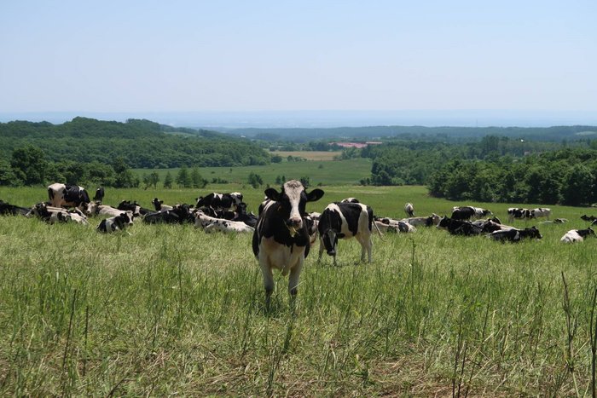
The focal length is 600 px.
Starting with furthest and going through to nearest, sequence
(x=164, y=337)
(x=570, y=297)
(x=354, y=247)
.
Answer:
1. (x=354, y=247)
2. (x=570, y=297)
3. (x=164, y=337)

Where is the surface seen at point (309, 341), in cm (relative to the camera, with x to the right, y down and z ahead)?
(11, 141, 598)

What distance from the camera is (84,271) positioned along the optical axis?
8.91m

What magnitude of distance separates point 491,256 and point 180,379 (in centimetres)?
1242

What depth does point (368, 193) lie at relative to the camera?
245ft

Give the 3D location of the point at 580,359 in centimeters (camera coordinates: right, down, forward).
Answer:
(267, 152, 571)

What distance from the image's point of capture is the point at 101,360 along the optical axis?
5.18 m

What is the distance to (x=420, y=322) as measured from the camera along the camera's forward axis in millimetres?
6488

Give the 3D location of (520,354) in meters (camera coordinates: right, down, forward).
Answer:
(2.10, 1.48, 5.71)

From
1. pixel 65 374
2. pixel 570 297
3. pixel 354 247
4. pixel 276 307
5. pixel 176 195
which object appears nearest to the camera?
pixel 65 374

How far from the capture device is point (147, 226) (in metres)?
18.7

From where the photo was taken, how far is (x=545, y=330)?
6.59 metres

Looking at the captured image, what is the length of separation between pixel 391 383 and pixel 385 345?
79 centimetres

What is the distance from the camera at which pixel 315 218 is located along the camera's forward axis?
19766 mm

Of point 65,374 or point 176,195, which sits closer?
point 65,374

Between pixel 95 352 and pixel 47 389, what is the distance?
2.85ft

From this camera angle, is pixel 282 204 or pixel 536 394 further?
pixel 282 204

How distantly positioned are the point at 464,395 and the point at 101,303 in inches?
159

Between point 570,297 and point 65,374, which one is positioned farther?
point 570,297

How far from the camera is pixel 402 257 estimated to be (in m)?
15.2

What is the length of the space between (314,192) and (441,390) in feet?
14.4

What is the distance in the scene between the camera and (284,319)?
6898 millimetres

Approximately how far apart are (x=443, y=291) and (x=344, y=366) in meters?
3.78
